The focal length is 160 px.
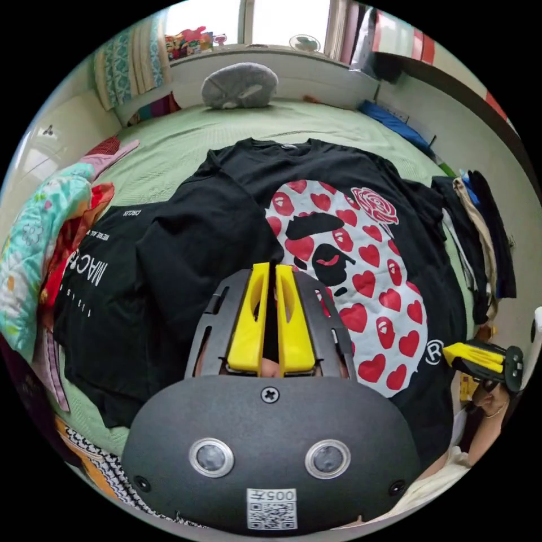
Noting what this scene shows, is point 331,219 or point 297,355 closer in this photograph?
point 297,355

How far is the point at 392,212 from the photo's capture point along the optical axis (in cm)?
25.5

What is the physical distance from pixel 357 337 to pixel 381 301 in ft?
0.212

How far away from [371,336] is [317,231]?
16.3 cm

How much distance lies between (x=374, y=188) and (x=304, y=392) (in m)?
0.390

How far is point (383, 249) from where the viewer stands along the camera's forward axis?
0.221m

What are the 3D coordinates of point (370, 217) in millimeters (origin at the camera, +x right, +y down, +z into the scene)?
(176, -103, 244)

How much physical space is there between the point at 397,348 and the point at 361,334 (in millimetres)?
70

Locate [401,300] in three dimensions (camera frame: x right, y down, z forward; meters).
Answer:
(0.194, 0.040, 0.192)

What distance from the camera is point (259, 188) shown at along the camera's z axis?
0.759 feet

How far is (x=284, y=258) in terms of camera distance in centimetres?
20.0

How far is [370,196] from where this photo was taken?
0.266 m

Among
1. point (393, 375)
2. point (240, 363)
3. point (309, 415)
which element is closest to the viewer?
point (309, 415)

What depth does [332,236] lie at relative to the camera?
219 millimetres

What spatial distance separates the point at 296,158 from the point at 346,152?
17.3cm

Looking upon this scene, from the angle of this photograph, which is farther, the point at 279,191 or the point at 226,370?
the point at 279,191

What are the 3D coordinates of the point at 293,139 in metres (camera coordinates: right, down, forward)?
(0.059, -0.392, 0.359)

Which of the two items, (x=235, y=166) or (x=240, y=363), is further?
(x=235, y=166)

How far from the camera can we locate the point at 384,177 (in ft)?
0.981

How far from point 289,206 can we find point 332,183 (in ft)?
0.395

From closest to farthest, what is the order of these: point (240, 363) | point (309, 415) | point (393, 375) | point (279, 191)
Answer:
point (309, 415)
point (240, 363)
point (393, 375)
point (279, 191)

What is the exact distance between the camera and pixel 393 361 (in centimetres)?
16.2

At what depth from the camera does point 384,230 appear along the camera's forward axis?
0.237m
